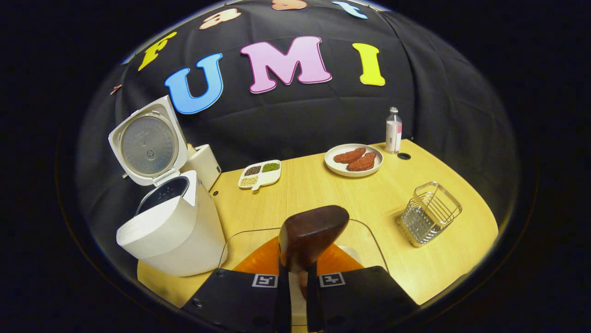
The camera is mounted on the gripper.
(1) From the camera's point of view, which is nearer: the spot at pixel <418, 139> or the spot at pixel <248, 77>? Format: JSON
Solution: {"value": "spot at pixel <248, 77>"}
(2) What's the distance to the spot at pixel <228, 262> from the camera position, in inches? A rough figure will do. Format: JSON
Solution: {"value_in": 9}
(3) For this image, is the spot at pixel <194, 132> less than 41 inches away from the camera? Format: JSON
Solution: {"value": true}
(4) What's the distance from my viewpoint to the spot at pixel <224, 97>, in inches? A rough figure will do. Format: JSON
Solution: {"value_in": 20}
